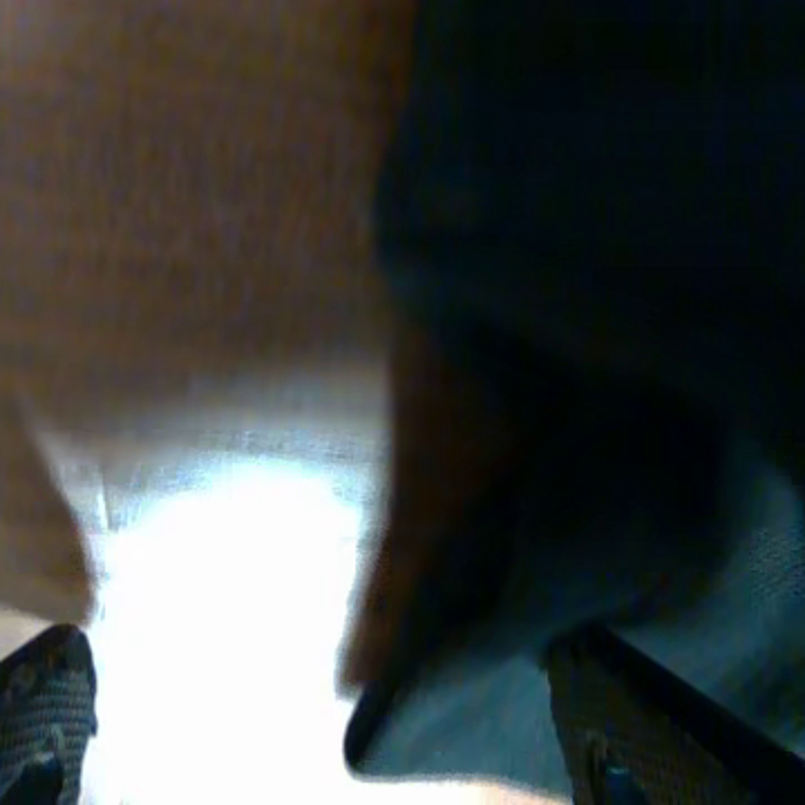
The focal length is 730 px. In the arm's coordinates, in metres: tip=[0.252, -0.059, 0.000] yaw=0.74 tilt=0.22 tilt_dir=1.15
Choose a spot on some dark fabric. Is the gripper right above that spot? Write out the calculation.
Dark fabric: at (709, 186)
Where the gripper would land: (299, 593)
Error right in the picture ≈ 0.049 m
Error up in the picture ≈ 0.060 m
Picture right, in the arm's axes = (cos(yaw), sin(yaw)) = (cos(0.74), sin(0.74)) = (0.738, 0.674)
Picture up, in the arm's axes = (-sin(yaw), cos(yaw)) = (-0.674, 0.738)
Move = error right × picture right + error up × picture up = 0.049 × (0.738, 0.674) + 0.060 × (-0.674, 0.738) = (-0.004, 0.077) m
Target = tip + move = (0.252, -0.059) + (-0.004, 0.077) = (0.248, 0.018) m
Distance to move = √((-0.004)² + 0.077²) = 0.077 m
Lined up (within 0.02 m)? 0.077 ≥ 0.02, so no
